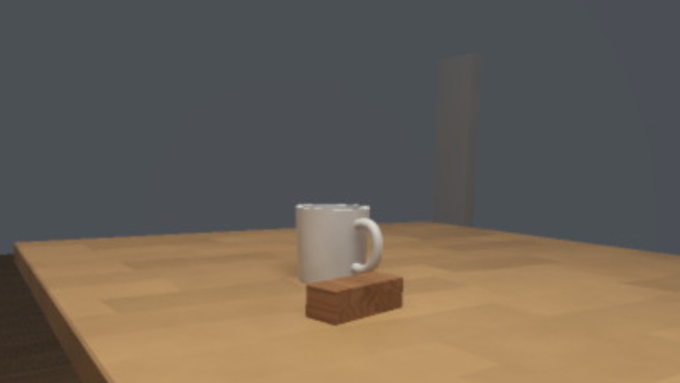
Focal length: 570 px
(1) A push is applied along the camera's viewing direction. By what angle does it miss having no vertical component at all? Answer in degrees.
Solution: 3°
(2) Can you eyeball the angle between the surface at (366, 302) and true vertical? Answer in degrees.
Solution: 0°
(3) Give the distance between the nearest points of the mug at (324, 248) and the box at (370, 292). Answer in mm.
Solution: 28 mm
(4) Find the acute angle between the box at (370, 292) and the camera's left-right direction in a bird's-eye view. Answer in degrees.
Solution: 48°
